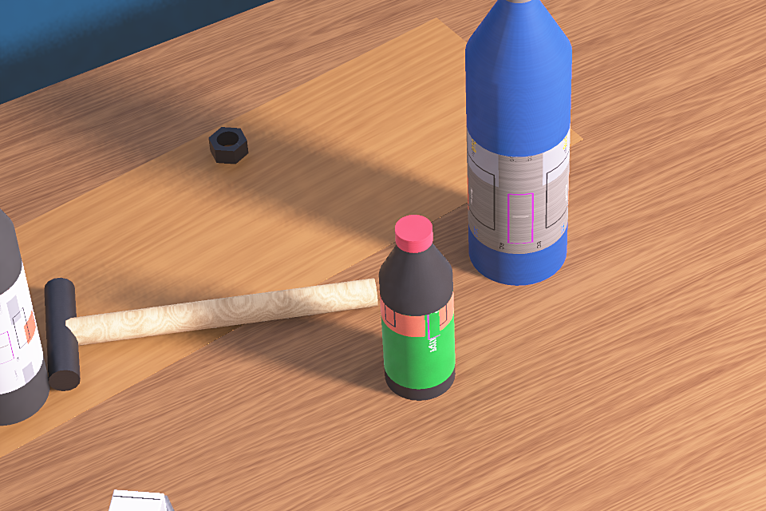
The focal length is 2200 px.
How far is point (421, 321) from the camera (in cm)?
178.7
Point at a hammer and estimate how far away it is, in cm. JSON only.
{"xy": [179, 318], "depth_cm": 190.4}
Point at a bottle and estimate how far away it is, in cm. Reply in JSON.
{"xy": [417, 314], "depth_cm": 178.1}
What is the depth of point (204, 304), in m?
1.910
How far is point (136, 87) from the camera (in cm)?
215.4
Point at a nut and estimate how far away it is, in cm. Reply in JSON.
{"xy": [227, 139], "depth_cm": 208.5}
